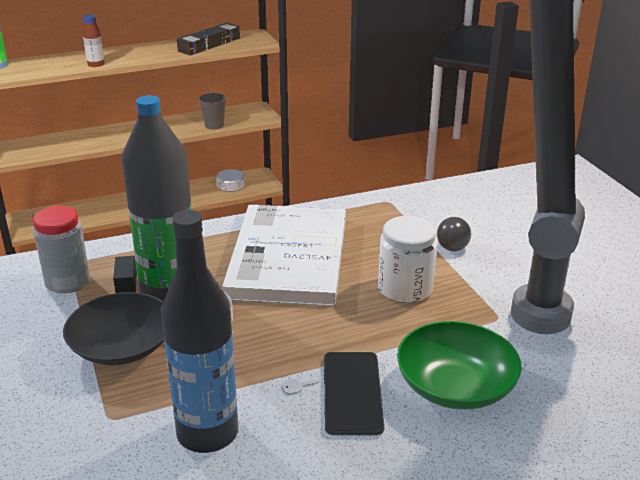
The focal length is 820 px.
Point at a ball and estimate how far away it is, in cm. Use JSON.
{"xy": [454, 233], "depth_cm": 131.0}
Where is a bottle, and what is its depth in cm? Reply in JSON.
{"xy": [154, 195], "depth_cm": 110.7}
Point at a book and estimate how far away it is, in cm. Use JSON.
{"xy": [287, 255], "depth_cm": 129.0}
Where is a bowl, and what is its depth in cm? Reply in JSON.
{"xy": [115, 328], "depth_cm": 116.5}
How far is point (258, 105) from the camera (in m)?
2.42
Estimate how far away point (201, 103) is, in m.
2.24
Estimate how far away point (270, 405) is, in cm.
104.1
